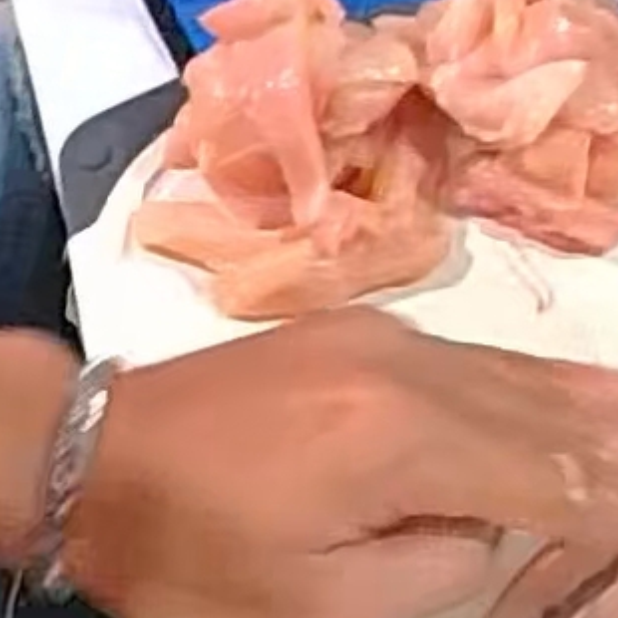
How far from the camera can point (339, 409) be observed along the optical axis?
266 mm

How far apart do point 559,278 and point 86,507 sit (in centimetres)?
15.9

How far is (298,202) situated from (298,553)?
0.421 feet

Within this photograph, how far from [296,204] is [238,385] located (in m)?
0.099

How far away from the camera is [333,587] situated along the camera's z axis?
271 millimetres

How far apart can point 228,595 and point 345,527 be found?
30 mm

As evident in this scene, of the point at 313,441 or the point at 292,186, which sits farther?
the point at 292,186

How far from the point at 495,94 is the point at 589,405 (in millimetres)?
106

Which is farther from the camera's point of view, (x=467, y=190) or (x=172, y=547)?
(x=467, y=190)

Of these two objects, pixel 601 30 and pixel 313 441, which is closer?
pixel 313 441

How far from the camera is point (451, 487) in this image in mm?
267

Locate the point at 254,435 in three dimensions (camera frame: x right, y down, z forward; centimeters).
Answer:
(-1.1, 2.6, 27.1)

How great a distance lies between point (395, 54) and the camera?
0.376 m

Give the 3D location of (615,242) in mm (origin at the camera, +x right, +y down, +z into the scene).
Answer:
(88, -19, 376)

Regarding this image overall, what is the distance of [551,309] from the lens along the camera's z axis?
0.373 metres

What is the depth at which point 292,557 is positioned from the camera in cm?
26.6

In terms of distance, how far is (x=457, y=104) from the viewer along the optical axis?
0.371 metres

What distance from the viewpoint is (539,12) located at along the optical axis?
37.1cm

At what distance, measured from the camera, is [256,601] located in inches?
10.67

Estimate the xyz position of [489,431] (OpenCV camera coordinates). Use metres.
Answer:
(0.037, 0.025, 0.272)

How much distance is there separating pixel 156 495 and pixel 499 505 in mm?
72
